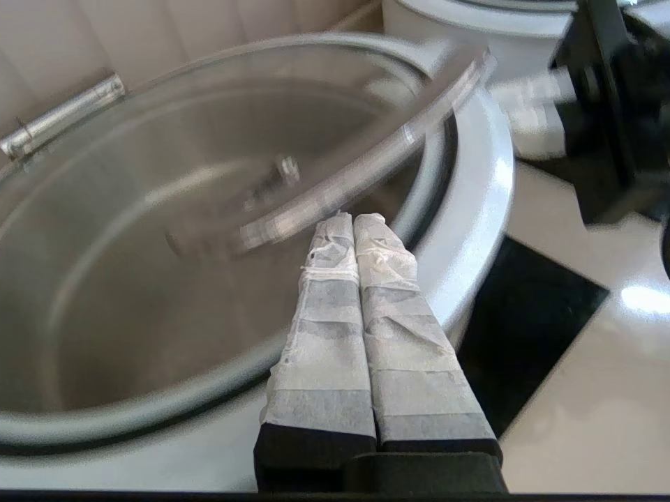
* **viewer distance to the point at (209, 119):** 37.1 cm
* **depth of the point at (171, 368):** 33.0 cm
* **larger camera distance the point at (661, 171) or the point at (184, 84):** The point at (184, 84)
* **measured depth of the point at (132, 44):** 43.8 cm
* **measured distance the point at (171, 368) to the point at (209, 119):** 20.1 cm
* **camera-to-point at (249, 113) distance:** 36.6 cm
